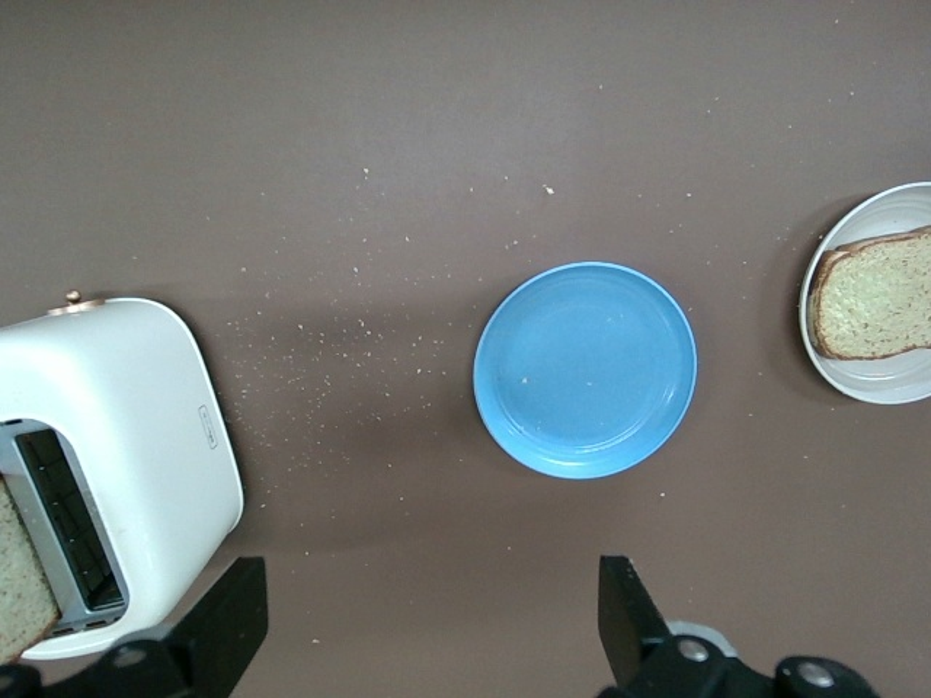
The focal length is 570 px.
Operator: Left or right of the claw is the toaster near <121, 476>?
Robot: left
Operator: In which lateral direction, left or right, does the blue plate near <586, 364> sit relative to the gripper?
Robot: right
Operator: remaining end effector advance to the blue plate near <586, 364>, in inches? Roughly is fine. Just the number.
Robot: 14
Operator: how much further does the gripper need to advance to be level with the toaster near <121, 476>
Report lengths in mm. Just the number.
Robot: 186
